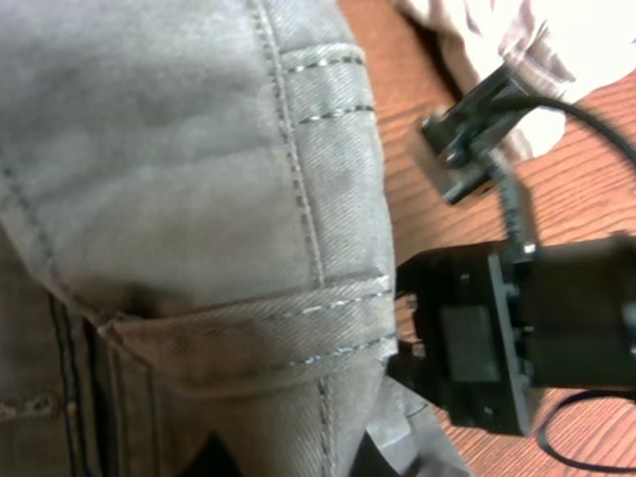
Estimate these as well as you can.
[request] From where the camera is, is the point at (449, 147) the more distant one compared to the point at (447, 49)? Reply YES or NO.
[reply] NO
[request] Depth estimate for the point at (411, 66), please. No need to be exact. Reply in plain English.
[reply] The point at (411, 66) sits about 32 centimetres away.
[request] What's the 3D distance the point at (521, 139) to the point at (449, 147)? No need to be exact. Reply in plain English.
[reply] Close to 17 centimetres.
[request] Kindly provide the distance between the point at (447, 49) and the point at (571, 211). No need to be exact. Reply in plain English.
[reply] 18 centimetres or so.
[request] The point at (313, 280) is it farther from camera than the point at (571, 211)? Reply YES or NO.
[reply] NO
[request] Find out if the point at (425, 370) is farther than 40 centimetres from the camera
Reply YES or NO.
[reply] NO
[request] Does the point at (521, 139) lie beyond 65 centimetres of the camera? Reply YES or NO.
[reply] NO
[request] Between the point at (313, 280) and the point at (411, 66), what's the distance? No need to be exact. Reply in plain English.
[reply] Close to 27 centimetres.
